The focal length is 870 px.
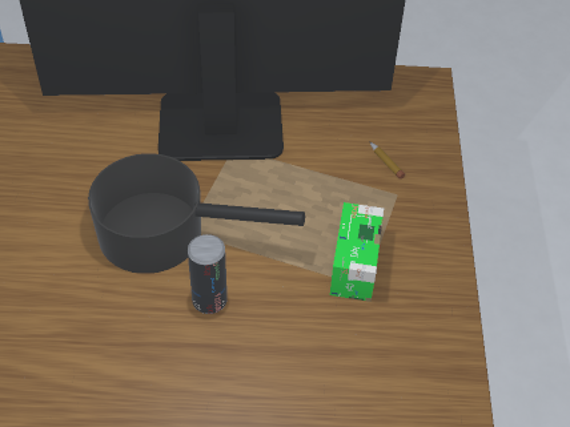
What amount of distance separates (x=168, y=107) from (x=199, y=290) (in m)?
0.446

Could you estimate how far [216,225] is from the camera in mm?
1427

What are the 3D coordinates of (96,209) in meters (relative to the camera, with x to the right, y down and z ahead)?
(-0.297, -0.007, 1.381)

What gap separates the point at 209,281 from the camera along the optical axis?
1.250 meters

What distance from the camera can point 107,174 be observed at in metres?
1.381

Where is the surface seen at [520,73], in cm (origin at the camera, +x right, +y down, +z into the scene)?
(77.4, -46.0, 282.6)

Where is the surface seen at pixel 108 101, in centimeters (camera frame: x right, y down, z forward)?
(-32.5, -20.7, 160.3)

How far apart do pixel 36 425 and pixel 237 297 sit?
0.337 metres

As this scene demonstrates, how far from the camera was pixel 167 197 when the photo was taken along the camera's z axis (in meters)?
1.457

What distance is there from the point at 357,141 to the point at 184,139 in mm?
309

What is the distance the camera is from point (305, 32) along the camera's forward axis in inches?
55.39

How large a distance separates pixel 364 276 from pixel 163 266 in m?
0.313

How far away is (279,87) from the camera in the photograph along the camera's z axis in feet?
4.914

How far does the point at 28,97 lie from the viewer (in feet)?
5.263

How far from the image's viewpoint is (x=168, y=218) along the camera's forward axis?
1.428 m

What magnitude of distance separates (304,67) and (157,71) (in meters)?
0.247

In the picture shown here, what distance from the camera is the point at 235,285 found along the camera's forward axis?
1.355m
